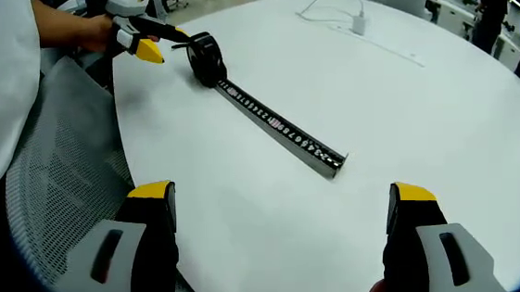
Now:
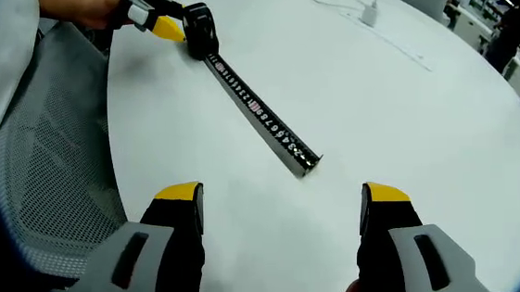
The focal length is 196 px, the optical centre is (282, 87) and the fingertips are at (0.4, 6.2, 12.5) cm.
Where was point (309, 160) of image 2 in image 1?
[336, 161]
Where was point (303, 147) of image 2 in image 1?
[328, 151]
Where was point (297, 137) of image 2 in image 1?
[320, 143]
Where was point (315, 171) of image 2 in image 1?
[343, 169]
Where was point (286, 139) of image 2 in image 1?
[311, 147]
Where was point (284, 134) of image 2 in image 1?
[308, 143]
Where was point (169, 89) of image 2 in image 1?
[182, 116]
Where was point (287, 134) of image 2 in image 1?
[311, 142]
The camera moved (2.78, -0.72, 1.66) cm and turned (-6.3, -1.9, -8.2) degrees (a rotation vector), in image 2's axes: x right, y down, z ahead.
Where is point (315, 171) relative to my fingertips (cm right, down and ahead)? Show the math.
In image 1: (343, 169)
Lens distortion: too large to triangulate
Depth by eye: about 19.2 cm
Right of the camera: about 3.5 cm
Down from the camera: about 8.8 cm
From the fingertips = (right, down, depth) - fingertips = (3.5, 8.8, 19.2) - (0.4, 6.2, 12.5) = (3.1, 2.6, 6.7) cm
Is that point where the fingertips would close? no
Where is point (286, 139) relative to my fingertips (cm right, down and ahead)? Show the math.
In image 1: (311, 147)
Lens distortion: small
Corrected for the turn = (311, 147) rotated by (6.3, 1.9, 8.2) degrees = (310, 128)
Disparity in x = 310 - 286 = 24 px
Pixels from centre = 310 - 282 = 28 px
Depth = (focal length * move right - pixels from centre * move ahead) / disparity = (196 * 2.78 - 28 * 1.66) / 24 = (544.88 - 46.48) / 24 = 498.4 / 24 = 20.8 cm
Right of the camera = (x - centre x) * depth / focal length = (286 - 282) * 20.8 / 196 = 0.4 cm
Down from the camera = (y - centre y) * depth / focal length = (139 - 87) * 20.8 / 196 = 5.5 cm
From the fingertips = (right, down, depth) - fingertips = (0.4, 5.5, 20.8) - (0.4, 6.2, 12.5) = (0.0, -0.7, 8.3) cm
Is that point where the fingertips would close? no
